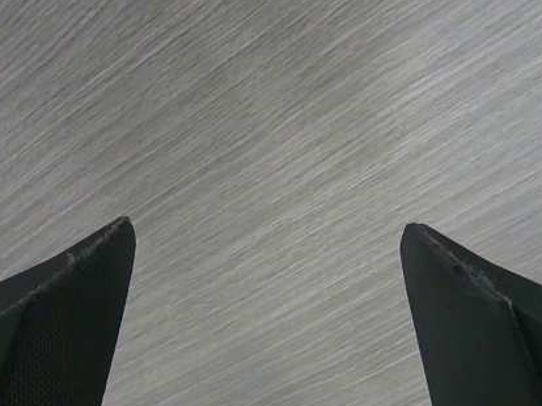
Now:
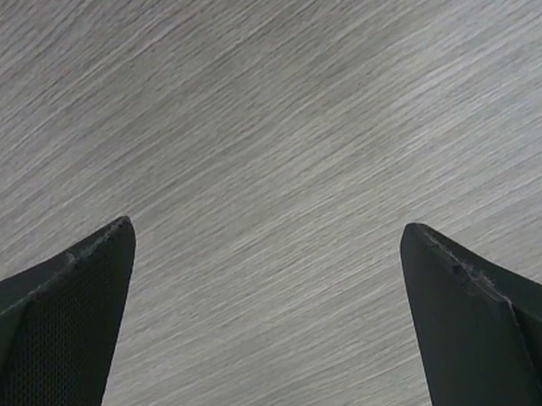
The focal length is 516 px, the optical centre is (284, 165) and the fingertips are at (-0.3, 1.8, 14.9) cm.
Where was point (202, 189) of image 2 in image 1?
[196, 196]
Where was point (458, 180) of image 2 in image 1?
[442, 186]
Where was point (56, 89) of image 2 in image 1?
[57, 101]
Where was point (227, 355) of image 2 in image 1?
[221, 360]
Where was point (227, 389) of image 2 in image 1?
[221, 394]
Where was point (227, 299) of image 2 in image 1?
[221, 304]
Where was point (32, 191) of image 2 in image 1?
[31, 200]
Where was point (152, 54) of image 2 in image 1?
[149, 67]
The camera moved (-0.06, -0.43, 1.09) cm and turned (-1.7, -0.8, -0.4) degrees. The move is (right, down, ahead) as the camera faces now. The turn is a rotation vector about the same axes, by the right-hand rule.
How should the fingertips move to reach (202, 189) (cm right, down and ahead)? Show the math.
Match in image 1: (196, 196)
Lens distortion: small
With the camera's turn undone = (196, 196) rotated by (1.7, 0.8, 0.4) degrees = (203, 180)
Disparity in y = 180 - 189 = -9 px, too small to triangulate
Depth ≈ 26.9 cm
Right of the camera = (x - centre x) · depth / focal length = (202 - 284) · 26.9 / 516 = -4.3 cm
Down from the camera = (y - centre y) · depth / focal length = (189 - 165) · 26.9 / 516 = 1.3 cm
From the fingertips = (right, down, depth) - fingertips = (-4.3, 1.3, 26.9) - (-0.3, 1.8, 14.9) = (-4.0, -0.5, 12.0) cm
Between the fingers? no
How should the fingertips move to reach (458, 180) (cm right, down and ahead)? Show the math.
Match in image 1: (442, 186)
Lens distortion: small
With the camera's turn undone = (442, 186) rotated by (1.7, 0.8, 0.4) degrees = (450, 172)
Disparity in x = 450 - 458 = -8 px, too small to triangulate
Depth ≈ 25.2 cm
Right of the camera = (x - centre x) · depth / focal length = (458 - 284) · 25.2 / 516 = 8.5 cm
Down from the camera = (y - centre y) · depth / focal length = (180 - 165) · 25.2 / 516 = 0.7 cm
From the fingertips = (right, down, depth) - fingertips = (8.5, 0.7, 25.2) - (-0.3, 1.8, 14.9) = (8.8, -1.1, 10.3) cm
Between the fingers? no
